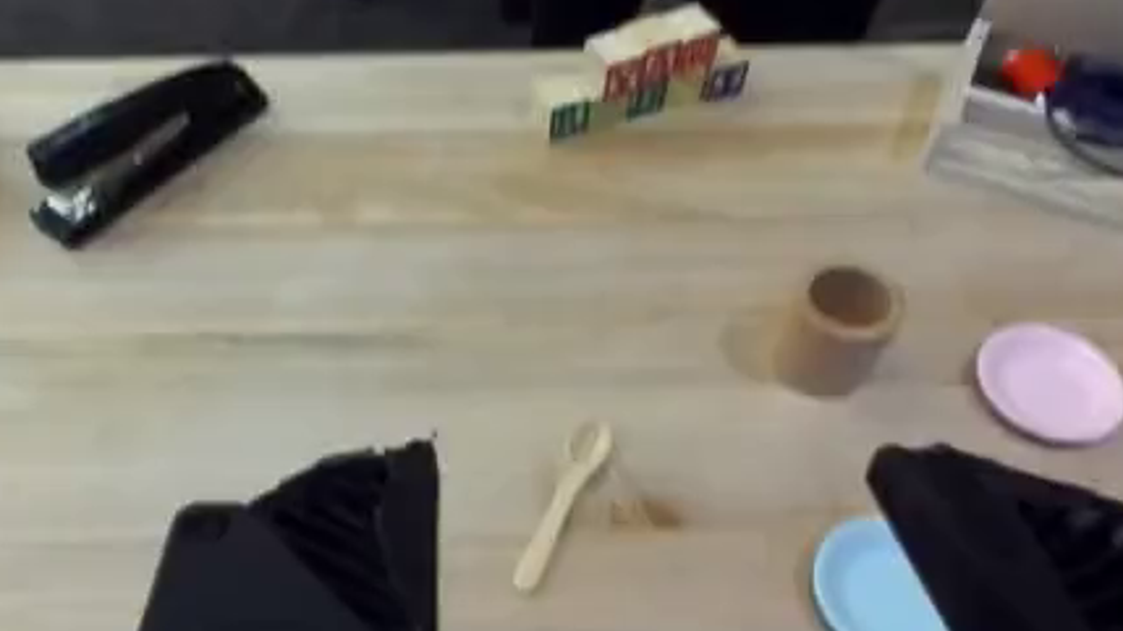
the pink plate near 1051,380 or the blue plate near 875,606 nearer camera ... the blue plate
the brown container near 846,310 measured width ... 5.3 centimeters
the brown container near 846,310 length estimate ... 7.4 centimeters
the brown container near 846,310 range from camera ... 53.7 centimeters
